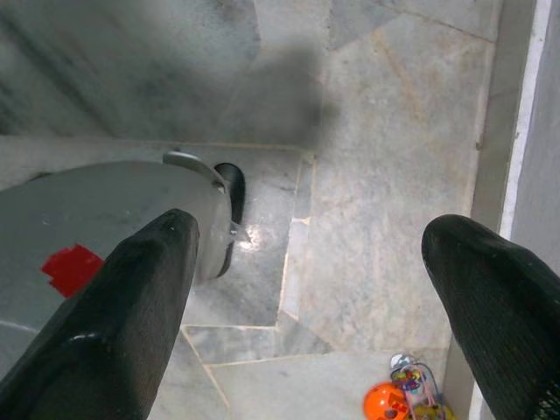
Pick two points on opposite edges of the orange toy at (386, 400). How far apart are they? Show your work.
Real size ≈ 7.6 cm
Edges: (363, 400), (405, 400)
Size in the image = 405 - 363 = 42 px
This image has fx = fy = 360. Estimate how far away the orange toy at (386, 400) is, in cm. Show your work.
Distance = focal length × real size / size in the image = 360 × 7.6 / 42 = 65.1 cm
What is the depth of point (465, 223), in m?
0.089
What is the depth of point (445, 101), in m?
0.616
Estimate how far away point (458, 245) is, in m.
0.083
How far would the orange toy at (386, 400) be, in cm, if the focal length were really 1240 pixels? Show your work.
Distance = focal length × real size / size in the image = 1240 × 7.6 / 42 = 224.4 cm
